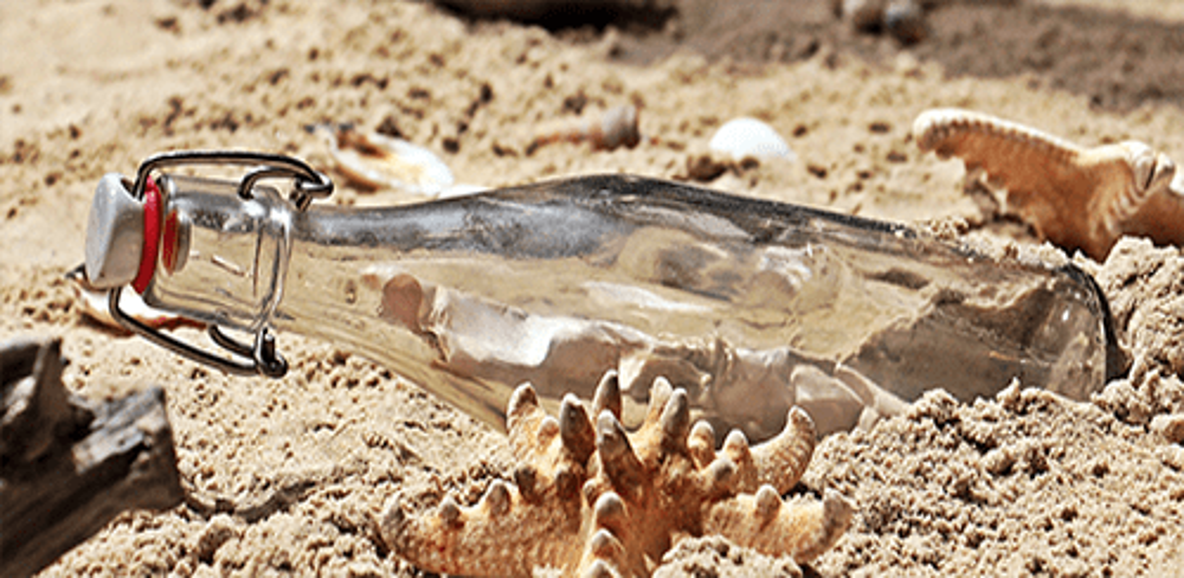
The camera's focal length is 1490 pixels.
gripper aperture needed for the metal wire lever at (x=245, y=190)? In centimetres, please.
Approx. 3.7 centimetres

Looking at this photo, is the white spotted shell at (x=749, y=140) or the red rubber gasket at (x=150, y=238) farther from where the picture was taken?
The white spotted shell

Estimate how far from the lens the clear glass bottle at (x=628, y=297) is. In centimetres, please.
Approx. 32.0 centimetres

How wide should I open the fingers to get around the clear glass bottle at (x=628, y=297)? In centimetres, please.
Approx. 5.2 centimetres

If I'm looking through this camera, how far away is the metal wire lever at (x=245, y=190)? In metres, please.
Approx. 0.298 metres

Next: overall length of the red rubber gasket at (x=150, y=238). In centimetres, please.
Approx. 2.1 centimetres

